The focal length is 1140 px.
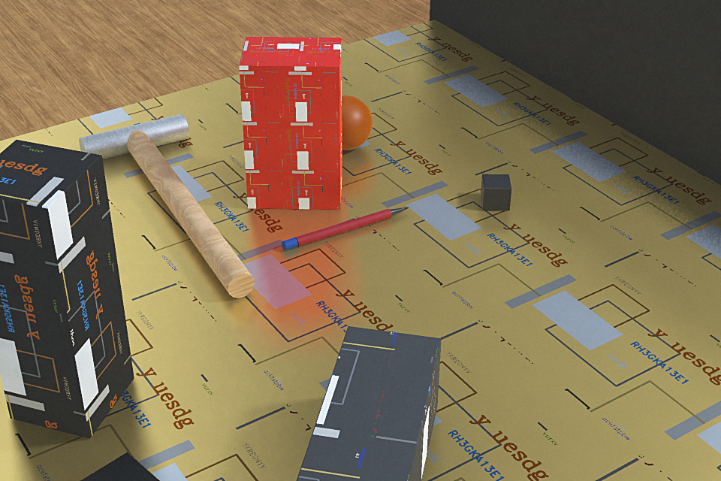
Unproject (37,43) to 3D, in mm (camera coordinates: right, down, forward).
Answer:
(-975, -592, 3431)

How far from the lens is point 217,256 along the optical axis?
39.18 inches

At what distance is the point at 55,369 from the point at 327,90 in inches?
14.31

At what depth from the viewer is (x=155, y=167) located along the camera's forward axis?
3.659ft

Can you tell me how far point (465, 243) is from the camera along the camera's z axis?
105.5cm

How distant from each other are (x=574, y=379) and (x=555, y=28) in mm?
513

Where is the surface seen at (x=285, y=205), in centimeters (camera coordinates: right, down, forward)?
(-7.3, -3.4, 109.7)

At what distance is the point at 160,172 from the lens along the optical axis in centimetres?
110.8

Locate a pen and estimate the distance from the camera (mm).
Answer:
(340, 228), 1060 mm

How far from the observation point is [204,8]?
365.2 cm

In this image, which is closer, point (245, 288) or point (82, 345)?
point (82, 345)

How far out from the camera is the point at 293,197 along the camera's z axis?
42.97 inches

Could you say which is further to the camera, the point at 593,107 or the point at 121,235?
the point at 593,107

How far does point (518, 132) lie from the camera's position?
1.225m

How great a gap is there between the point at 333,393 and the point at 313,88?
1.122ft

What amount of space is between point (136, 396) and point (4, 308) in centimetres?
13.7

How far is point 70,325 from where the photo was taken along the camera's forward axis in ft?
2.573

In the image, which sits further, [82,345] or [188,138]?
[188,138]
